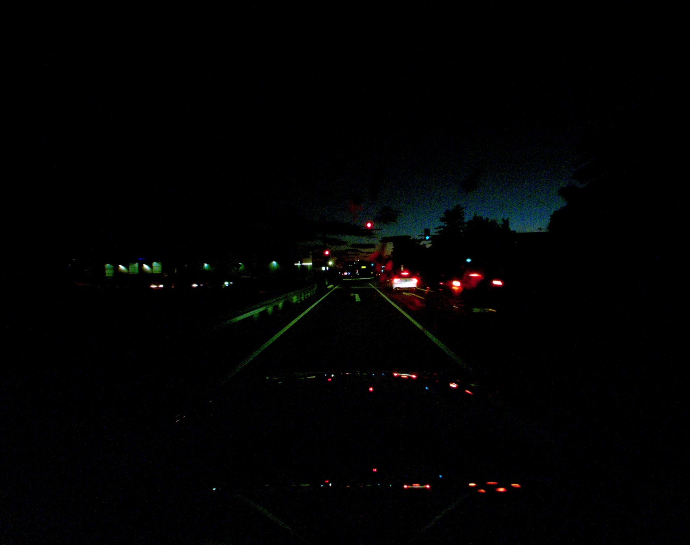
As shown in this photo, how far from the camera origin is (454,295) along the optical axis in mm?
7489

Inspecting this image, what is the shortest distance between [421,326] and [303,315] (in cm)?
408

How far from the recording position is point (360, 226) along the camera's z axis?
89.5ft

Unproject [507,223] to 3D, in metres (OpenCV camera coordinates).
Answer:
(20.36, -6.02, 33.29)

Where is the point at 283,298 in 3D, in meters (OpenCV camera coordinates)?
(-2.43, 0.99, 9.41)

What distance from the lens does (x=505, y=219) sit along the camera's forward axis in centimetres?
3329

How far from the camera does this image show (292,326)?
7.18 m

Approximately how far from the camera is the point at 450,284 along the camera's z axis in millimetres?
7816

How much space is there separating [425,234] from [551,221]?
3891 cm

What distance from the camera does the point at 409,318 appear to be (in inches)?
317

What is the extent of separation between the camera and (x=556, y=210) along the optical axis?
167 ft

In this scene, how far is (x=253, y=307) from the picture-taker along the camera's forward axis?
267 inches

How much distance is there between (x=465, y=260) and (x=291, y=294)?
3851cm

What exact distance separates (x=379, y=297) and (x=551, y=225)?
54798 millimetres

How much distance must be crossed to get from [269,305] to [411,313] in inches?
189

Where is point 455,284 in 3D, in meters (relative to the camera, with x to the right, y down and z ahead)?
(3.11, 0.39, 7.60)

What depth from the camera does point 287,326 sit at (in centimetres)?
717
